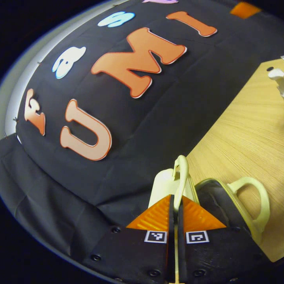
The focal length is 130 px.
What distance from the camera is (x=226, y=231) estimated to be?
4.7 cm

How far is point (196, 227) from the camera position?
2.58 inches

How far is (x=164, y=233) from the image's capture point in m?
0.059

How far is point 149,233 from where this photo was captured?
6.1cm
